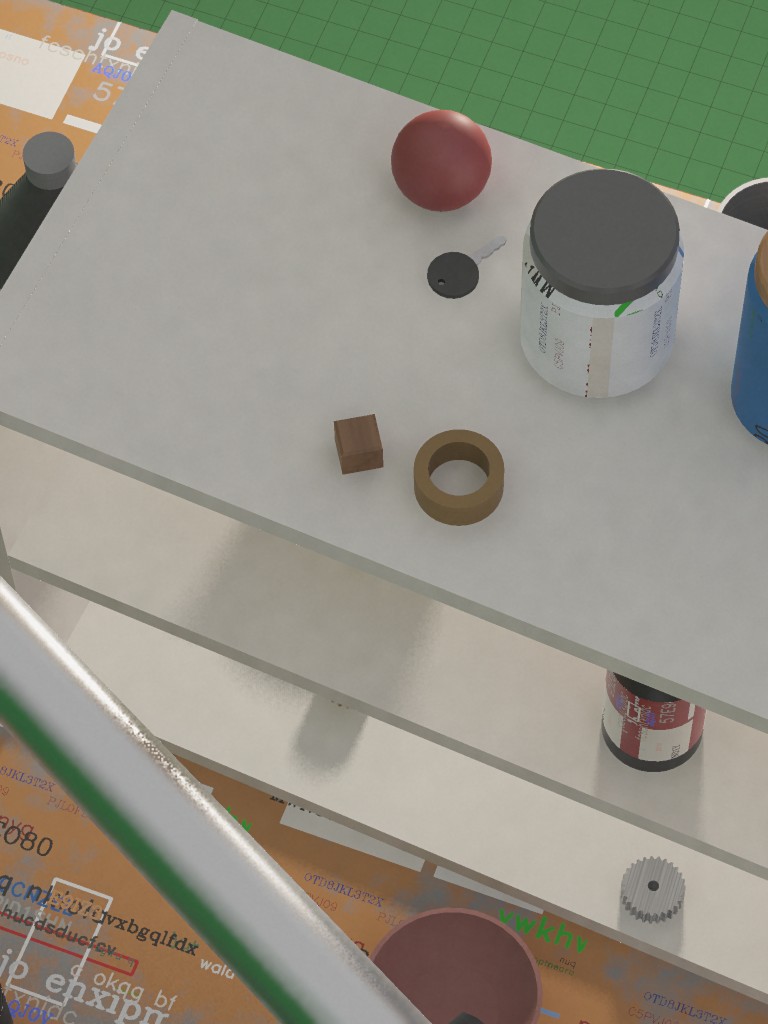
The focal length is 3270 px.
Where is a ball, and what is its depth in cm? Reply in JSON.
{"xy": [441, 160], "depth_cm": 174.6}
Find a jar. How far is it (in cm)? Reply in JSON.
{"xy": [600, 283], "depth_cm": 164.2}
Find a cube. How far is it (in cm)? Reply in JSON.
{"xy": [358, 444], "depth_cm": 169.5}
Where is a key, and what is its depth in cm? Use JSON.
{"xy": [459, 270], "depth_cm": 176.8}
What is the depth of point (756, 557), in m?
1.685
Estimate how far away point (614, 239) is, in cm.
165.5
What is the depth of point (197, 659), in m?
2.058
